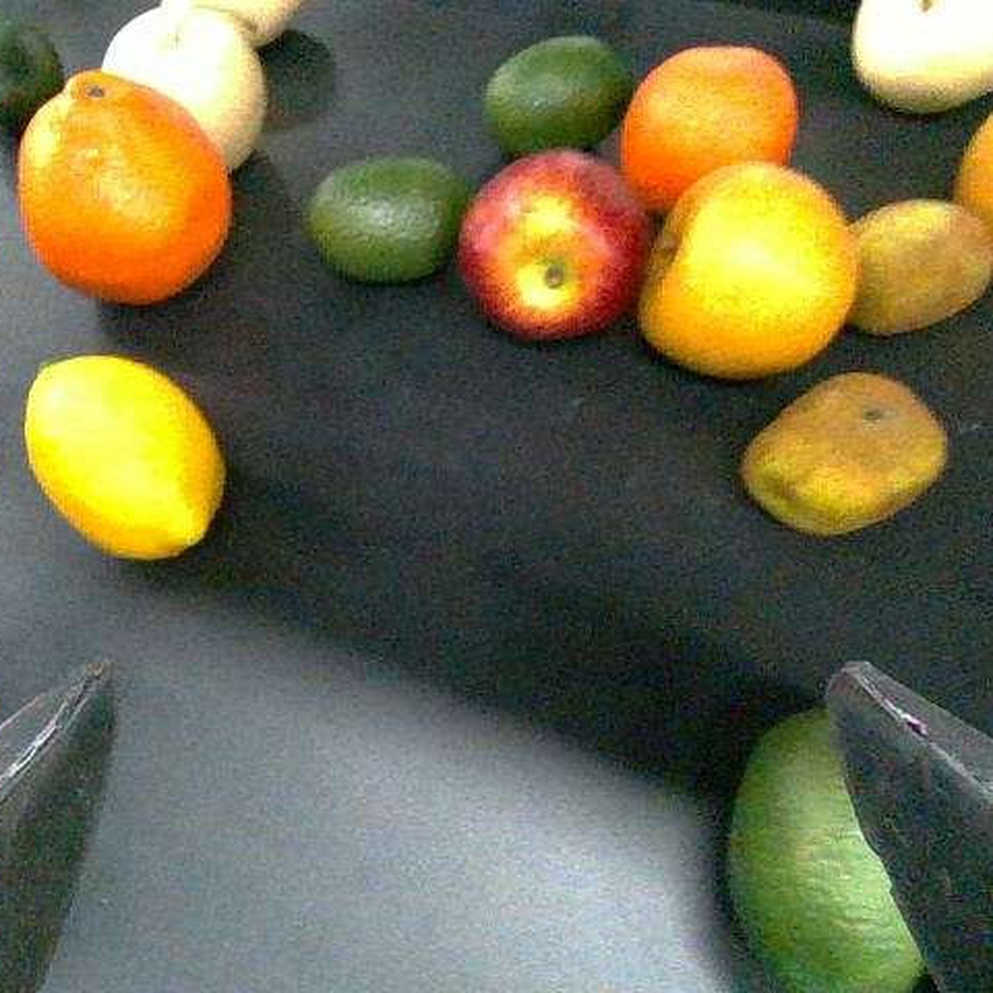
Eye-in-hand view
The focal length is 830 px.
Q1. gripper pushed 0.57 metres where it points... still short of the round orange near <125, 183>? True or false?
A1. False

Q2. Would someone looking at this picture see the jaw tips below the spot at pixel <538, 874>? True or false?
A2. False.

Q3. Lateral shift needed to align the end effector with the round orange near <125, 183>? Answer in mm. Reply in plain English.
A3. Taken left-right from the claw, the round orange near <125, 183> is located 123 millimetres left.

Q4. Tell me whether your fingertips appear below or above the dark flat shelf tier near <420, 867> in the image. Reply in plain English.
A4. In the image, the fingertips are above the dark flat shelf tier near <420, 867>.

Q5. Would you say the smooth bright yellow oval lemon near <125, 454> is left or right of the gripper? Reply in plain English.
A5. With respect to the fingers, the smooth bright yellow oval lemon near <125, 454> is located on the left.

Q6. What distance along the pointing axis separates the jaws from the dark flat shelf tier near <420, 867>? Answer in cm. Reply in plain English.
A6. Ignoring sideways offset, the dark flat shelf tier near <420, 867> is ahead of the fingertips along the gripper's pointing direction by 9.2 centimetres.

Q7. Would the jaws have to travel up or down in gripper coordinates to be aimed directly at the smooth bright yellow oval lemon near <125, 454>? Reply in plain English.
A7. In the tool frame, pointing straight at the smooth bright yellow oval lemon near <125, 454> requires the gripper to move down.

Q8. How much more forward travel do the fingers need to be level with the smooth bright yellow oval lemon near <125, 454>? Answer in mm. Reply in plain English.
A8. Ignoring sideways offset, the smooth bright yellow oval lemon near <125, 454> is ahead of the fingertips along the gripper's pointing direction by 181 millimetres.

